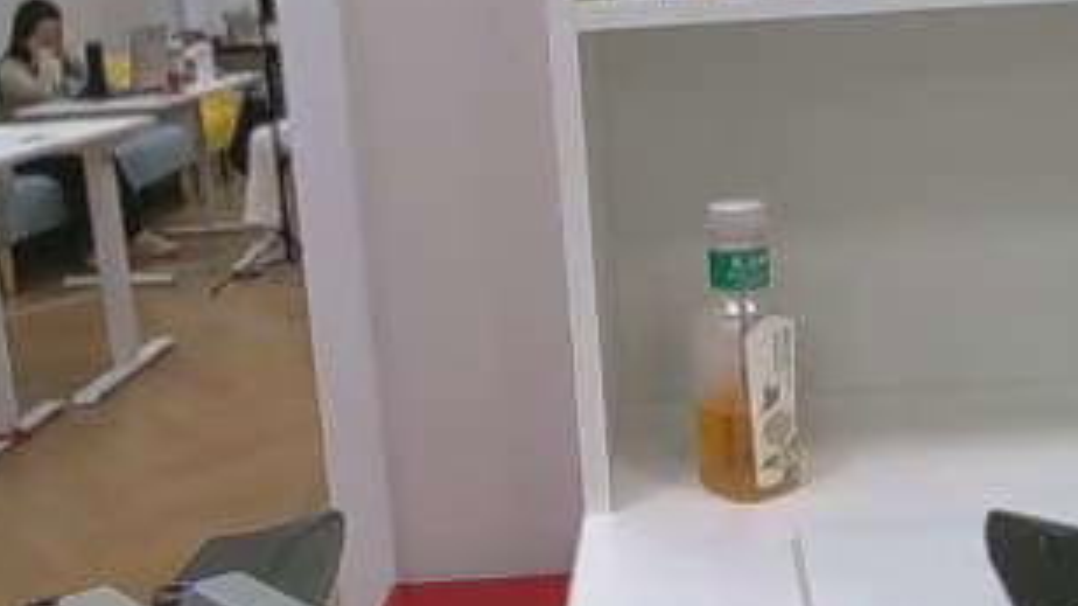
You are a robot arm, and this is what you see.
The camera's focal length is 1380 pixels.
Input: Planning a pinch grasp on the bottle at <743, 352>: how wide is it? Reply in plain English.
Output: Best guess: 6.3 centimeters.
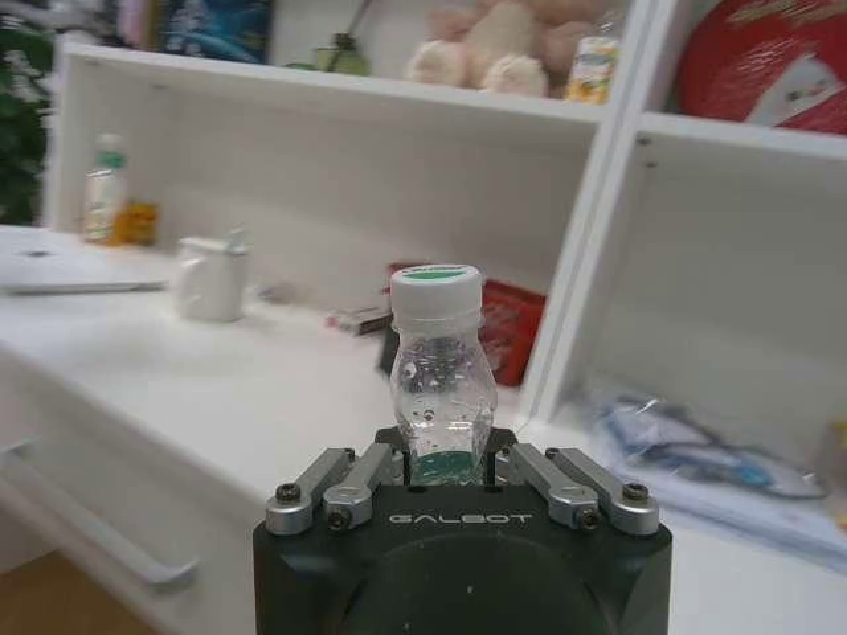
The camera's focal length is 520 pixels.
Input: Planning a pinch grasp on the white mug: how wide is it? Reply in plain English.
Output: Best guess: 8.5 centimeters.
